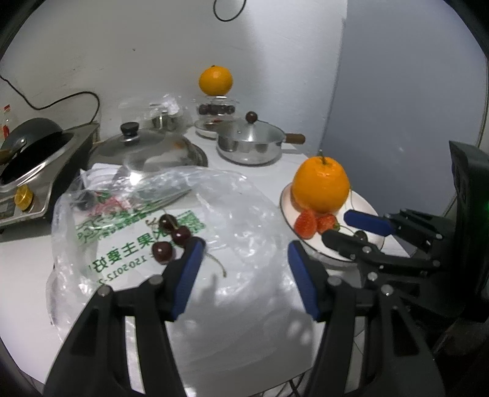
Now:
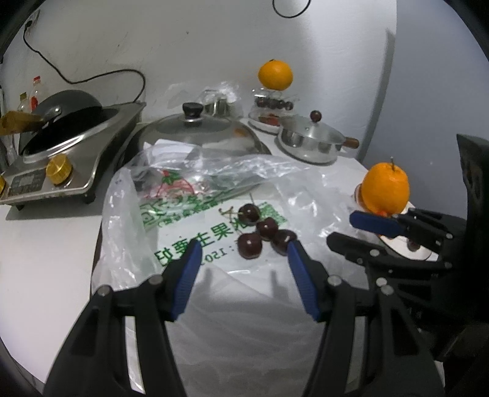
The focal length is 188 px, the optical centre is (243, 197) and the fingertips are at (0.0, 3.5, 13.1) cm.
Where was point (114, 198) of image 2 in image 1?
[57, 220]
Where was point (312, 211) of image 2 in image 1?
[229, 215]
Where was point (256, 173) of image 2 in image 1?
[172, 186]
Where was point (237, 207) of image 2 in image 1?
[158, 218]
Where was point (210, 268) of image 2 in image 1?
[132, 273]
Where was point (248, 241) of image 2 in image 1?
[159, 249]
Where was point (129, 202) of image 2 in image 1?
[67, 223]
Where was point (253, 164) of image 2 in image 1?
[167, 177]
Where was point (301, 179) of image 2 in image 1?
[215, 186]
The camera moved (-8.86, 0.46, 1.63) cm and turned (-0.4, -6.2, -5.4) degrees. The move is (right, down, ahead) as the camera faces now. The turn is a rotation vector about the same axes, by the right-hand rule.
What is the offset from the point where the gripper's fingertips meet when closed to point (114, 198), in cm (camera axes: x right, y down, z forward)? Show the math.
Same point in image 1: (57, 220)
Lens distortion: too large to triangulate
Depth ≈ 14.3 cm
Right of the camera ≈ -11.9 cm
Down from the camera ≈ 0.1 cm
From the fingertips = (right, down, depth) - fingertips = (-11.9, 0.1, 14.3) - (0.0, 3.5, 13.1) = (-11.9, -3.4, 1.2) cm
Between the fingers? no
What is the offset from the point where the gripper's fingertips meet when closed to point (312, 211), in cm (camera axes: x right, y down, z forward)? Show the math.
Same point in image 1: (229, 215)
Lens distortion: too large to triangulate
Depth ≈ 24.2 cm
Right of the camera ≈ 9.4 cm
Down from the camera ≈ 1.9 cm
From the fingertips = (right, down, depth) - fingertips = (9.4, 1.9, 24.2) - (0.0, 3.5, 13.1) = (9.4, -1.6, 11.1) cm
Between the fingers? no
